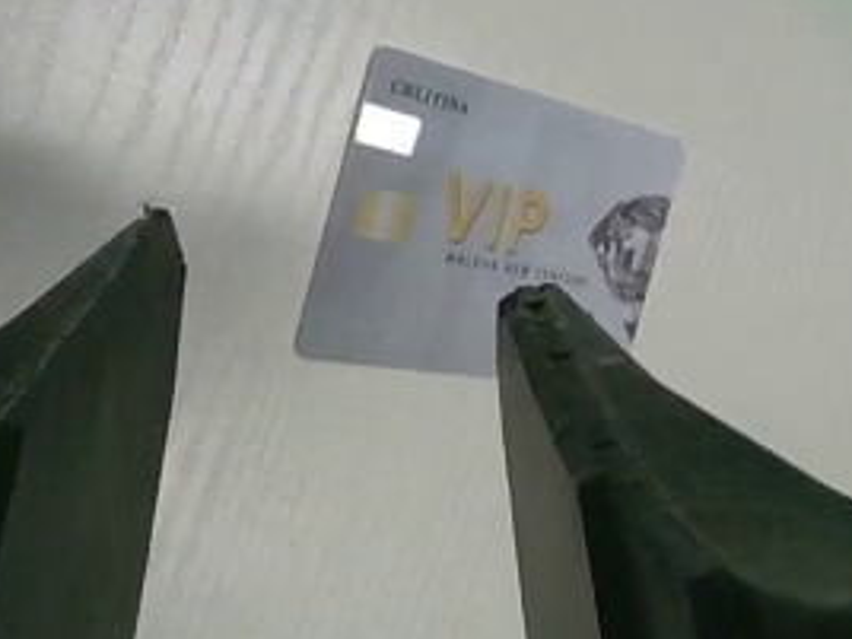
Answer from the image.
Input: The pale silver-grey credit card is how far from the camera? (Unit: mm) Answer in JSON.
Output: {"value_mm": 226}
Input: will need to grip the pale silver-grey credit card, how wide is it
(Unit: mm) Answer in JSON.
Output: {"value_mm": 53}
